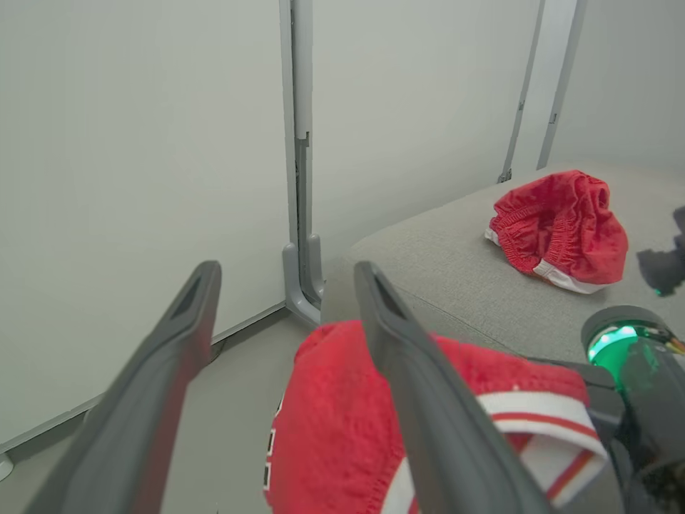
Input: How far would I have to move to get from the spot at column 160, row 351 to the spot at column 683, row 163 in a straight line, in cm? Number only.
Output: 144.7
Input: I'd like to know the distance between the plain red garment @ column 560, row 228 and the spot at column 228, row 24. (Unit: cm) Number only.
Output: 59.9
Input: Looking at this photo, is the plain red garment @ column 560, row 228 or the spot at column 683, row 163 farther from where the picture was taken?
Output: spot at column 683, row 163
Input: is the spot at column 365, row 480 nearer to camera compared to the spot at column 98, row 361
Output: yep
